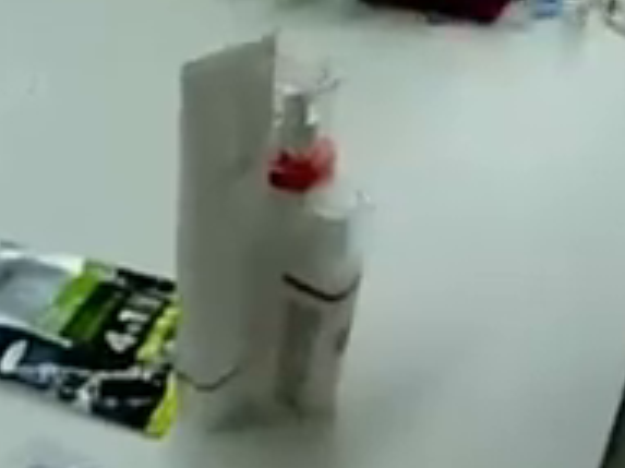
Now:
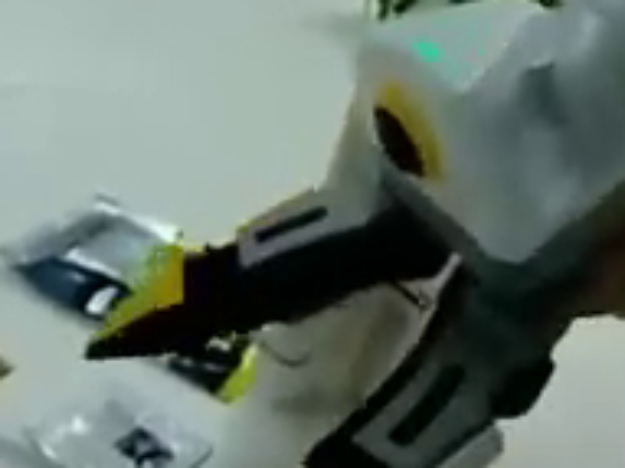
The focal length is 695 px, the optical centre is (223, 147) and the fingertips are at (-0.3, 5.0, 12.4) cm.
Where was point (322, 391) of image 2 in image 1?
[253, 400]
